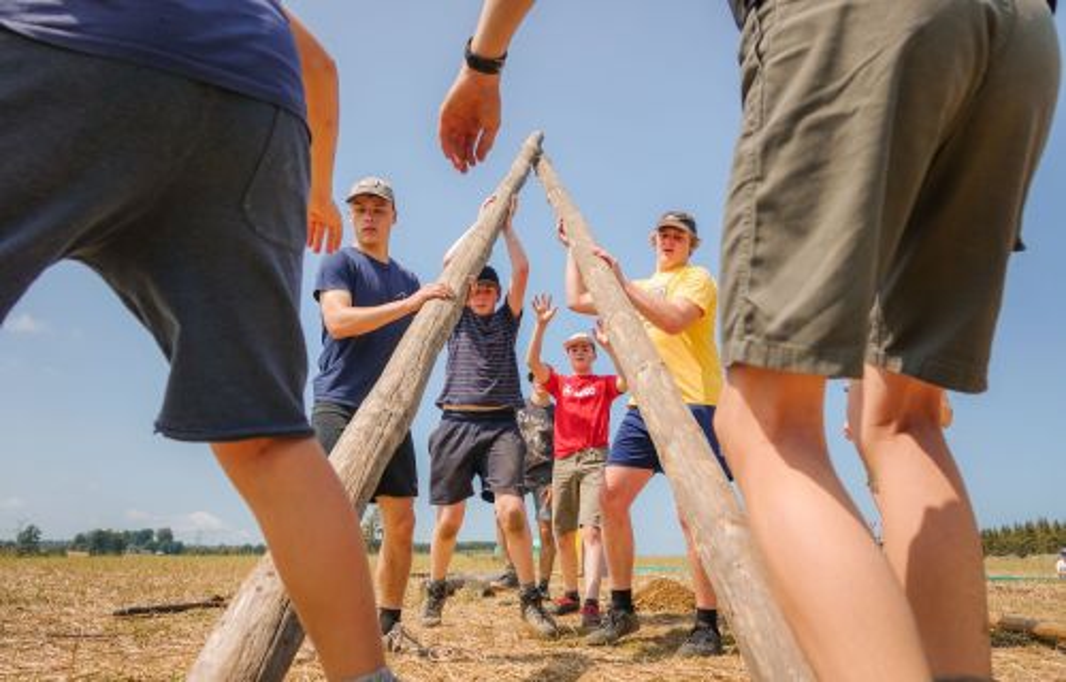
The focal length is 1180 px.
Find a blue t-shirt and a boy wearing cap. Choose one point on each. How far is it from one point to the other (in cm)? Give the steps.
Blue t-shirt: at (369, 348), depth ≈ 451.2 cm
Boy wearing cap: at (363, 356), depth ≈ 449.4 cm
Offset in the image plane ≈ 3.9 cm
Depth offset = 451.2 - 449.4 = 1.8 cm
Total distance = sqrt(offset in the image plane^2 + depth offset^2) = sqrt(3.9^2 + 1.8^2) = 4.3 cm
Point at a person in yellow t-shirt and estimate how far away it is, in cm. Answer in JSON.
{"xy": [632, 442], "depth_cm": 458.7}
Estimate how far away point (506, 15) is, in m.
2.847
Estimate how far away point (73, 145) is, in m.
2.180
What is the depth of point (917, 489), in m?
2.417
